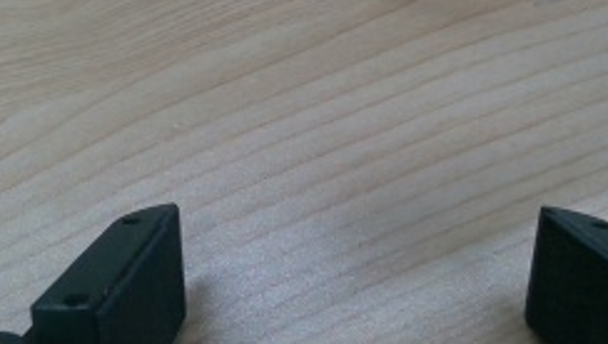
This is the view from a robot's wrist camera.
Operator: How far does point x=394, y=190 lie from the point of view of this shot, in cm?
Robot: 12 centimeters.
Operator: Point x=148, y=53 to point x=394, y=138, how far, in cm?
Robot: 7 centimeters.
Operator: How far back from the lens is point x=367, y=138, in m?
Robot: 0.13 meters.
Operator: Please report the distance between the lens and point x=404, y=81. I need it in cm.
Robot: 14 centimeters.
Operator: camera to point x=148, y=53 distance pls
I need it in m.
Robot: 0.14 meters.
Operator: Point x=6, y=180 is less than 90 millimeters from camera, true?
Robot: No.
